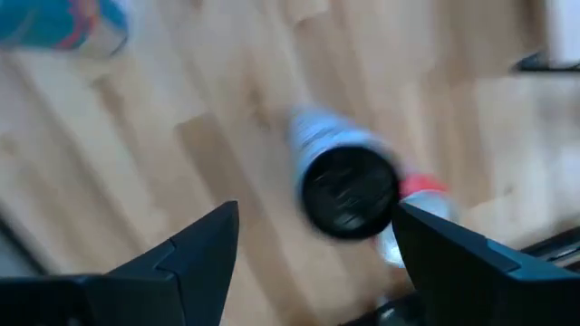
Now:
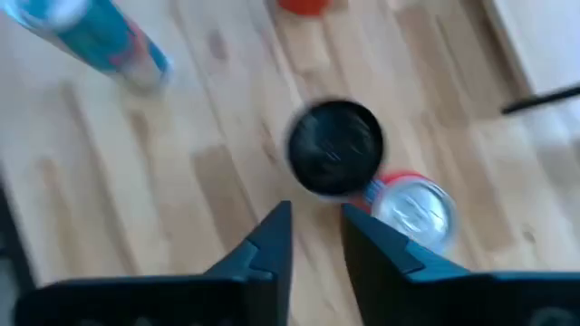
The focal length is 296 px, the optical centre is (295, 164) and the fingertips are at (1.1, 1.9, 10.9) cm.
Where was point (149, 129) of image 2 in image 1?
[119, 96]
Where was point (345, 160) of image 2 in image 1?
[361, 204]
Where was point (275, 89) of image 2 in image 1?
[265, 44]
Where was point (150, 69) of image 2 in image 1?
[108, 32]
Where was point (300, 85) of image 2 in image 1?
[293, 39]
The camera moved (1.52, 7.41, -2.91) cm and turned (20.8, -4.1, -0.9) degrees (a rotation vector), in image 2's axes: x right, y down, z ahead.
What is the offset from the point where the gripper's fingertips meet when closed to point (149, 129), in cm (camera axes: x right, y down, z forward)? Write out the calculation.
In image 1: (119, 96)
Lens distortion: small
Without the rotation = (119, 96) rotated by (-20.8, 4.1, 0.9) degrees = (150, 203)
Disparity in y = 203 - 129 = 74 px
Pixels from centre = 203 - 164 = 39 px
Depth = (focal length * move down - pixels from centre * move ahead) / disparity = (296 * 7.41 - 39 * (-2.91)) / 74 = (2193.36 - (-113.49)) / 74 = 2306.85 / 74 = 31.2 cm
Right of the camera ≈ -15.5 cm
Down from the camera ≈ -3.7 cm
From the fingertips = (right, down, depth) - fingertips = (-15.5, -3.7, 31.2) - (1.1, 1.9, 10.9) = (-16.6, -5.6, 20.3) cm
If I closed now, would that point be between the fingertips? no
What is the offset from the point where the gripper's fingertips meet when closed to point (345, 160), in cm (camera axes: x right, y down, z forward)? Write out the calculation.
In image 1: (361, 204)
Lens distortion: small
Without the rotation = (361, 204) rotated by (-20.8, 4.1, 0.9) degrees = (392, 328)
Disparity in y = 328 - 160 = 168 px
Pixels from centre = 328 - 164 = 164 px
Depth = (focal length * move down - pixels from centre * move ahead) / disparity = (296 * 7.41 - 164 * (-2.91)) / 168 = (2193.36 - (-477.24)) / 168 = 2670.6 / 168 = 15.9 cm
Right of the camera = (x - centre x) * depth / focal length = (345 - 295) * 15.9 / 296 = 2.7 cm
Down from the camera = (y - centre y) * depth / focal length = (160 - 164) * 15.9 / 296 = -0.2 cm
From the fingertips = (right, down, depth) - fingertips = (2.7, -0.2, 15.9) - (1.1, 1.9, 10.9) = (1.6, -2.1, 5.0) cm
If I closed now, would that point be between the fingertips? no
